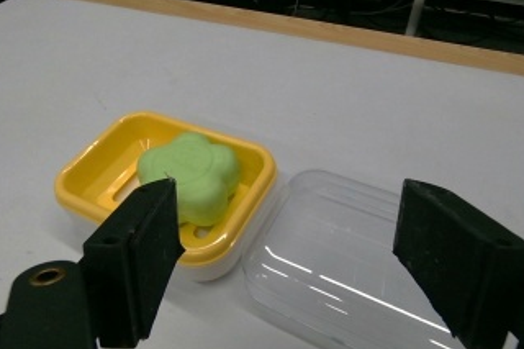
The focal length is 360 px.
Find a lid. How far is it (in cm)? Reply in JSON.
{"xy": [339, 292], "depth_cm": 20.3}
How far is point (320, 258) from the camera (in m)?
0.22
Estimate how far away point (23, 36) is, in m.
0.44
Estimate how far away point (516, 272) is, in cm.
6.6
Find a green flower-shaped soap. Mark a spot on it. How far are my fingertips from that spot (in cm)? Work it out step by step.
Where the fingertips would meet: pixel (284, 210), depth: about 11.2 cm
Green flower-shaped soap: pixel (197, 161), depth: about 21.5 cm
Forward = object depth - fingertip depth = 21.5 - 11.2 = 10.3 cm
Right of the fingertips: about -4.5 cm
Down from the fingertips: about -2.4 cm
Total distance = sqrt(forward^2 + right^2 + down^2) = sqrt(10.3^2 + (-4.5)^2 + (-2.4)^2) = 11.5 cm
